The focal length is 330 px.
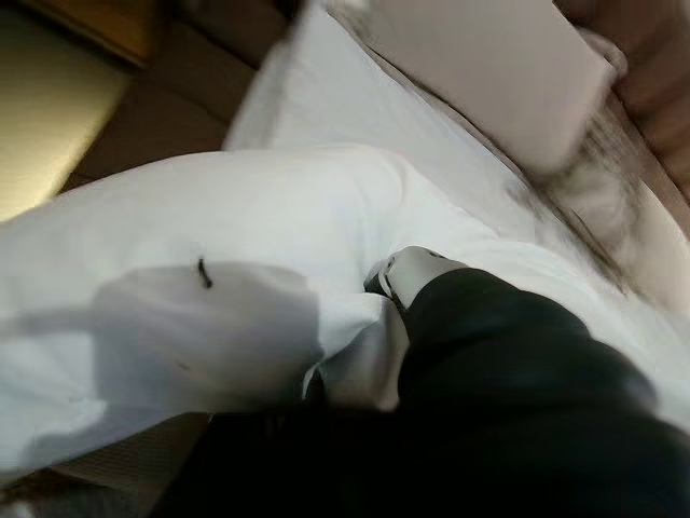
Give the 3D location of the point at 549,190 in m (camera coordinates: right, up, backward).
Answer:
(0.482, 0.164, -0.757)

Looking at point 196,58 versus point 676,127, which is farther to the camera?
point 676,127

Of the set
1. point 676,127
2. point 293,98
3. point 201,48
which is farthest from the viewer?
point 676,127

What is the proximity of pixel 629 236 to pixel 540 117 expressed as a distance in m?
0.42

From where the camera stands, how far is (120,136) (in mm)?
438

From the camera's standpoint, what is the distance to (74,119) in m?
0.58

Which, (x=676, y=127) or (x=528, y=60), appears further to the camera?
(x=676, y=127)

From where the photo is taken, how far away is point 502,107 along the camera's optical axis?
641 millimetres

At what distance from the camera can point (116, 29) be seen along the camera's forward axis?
61.4cm

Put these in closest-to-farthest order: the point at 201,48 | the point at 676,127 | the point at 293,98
the point at 293,98, the point at 201,48, the point at 676,127

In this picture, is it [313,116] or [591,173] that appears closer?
[313,116]

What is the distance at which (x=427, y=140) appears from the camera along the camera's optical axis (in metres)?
0.54

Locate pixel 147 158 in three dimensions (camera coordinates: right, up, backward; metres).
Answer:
(-0.252, 0.139, -0.442)

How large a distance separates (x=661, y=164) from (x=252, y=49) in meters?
1.24

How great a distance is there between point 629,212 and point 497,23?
558 millimetres

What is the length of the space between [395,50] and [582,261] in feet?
2.01

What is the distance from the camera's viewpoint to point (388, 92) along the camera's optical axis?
0.52 metres

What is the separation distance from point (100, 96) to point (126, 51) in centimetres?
10.9

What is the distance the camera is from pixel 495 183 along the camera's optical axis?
2.087 ft

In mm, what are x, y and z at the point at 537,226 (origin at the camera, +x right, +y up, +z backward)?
(409, 74, -680)

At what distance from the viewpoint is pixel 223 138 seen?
1.694 ft

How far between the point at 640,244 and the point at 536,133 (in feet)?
1.60

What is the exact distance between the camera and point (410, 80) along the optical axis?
0.58 meters
